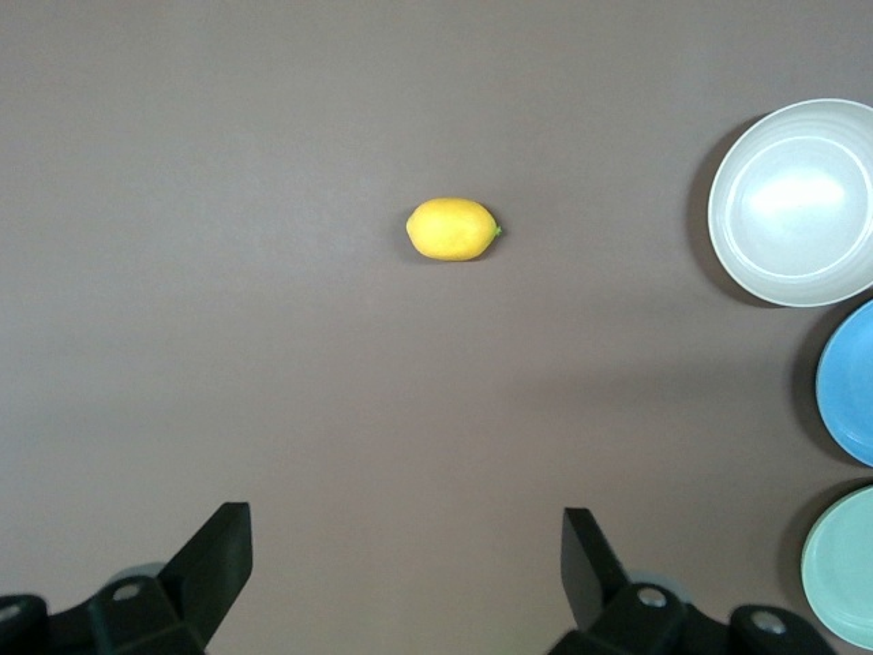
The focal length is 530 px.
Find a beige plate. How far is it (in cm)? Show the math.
Position in the image: (798, 204)
Opposite edges: (790, 105), (790, 306)
Apparent size = 306 - 105 = 201 px
Real size: about 19.4 cm
Distance = focal length * real size / apparent size = 530 * 19.4 / 201 = 51.2 cm
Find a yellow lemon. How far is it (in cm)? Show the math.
Position in the image: (453, 229)
Opposite edges: (405, 229), (501, 229)
Apparent size = 501 - 405 = 96 px
Real size: about 9.6 cm
Distance = focal length * real size / apparent size = 530 * 9.6 / 96 = 53.0 cm
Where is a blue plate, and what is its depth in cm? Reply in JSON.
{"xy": [853, 385], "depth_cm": 54.6}
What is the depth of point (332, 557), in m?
0.633
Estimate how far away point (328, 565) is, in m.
0.635
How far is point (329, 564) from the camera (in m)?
0.634
